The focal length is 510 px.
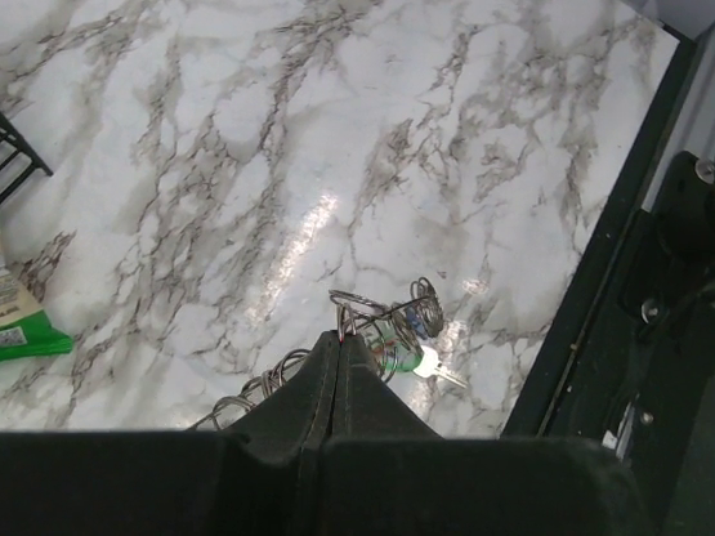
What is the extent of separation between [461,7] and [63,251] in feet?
1.480

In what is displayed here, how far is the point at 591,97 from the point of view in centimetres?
53.4

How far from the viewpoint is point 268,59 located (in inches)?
18.53

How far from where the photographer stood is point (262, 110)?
1.494 ft

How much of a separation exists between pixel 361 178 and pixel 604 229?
0.246m

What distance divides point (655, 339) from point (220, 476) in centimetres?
51.5

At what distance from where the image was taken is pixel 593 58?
55.0 cm

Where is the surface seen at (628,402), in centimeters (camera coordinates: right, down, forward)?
(24.3, 12.1, 44.3)

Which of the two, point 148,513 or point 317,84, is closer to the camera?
point 148,513

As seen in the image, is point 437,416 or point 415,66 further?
point 415,66

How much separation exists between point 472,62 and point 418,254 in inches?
8.65

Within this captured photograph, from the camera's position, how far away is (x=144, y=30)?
17.93 inches

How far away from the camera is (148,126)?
431 mm

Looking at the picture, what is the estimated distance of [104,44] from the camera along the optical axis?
444mm

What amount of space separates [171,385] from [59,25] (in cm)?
32.8

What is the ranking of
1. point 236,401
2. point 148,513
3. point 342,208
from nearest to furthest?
1. point 148,513
2. point 236,401
3. point 342,208

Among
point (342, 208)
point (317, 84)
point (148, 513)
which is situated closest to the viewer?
point (148, 513)

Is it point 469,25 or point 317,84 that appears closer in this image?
point 317,84

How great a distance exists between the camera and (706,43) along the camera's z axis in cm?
59.5

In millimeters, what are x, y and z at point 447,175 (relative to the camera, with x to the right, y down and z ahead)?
(84, -86, 473)

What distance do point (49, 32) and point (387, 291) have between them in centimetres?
36.6

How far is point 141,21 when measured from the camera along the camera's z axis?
0.457 meters

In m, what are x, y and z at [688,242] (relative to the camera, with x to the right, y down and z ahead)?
(0.306, -0.023, 0.458)
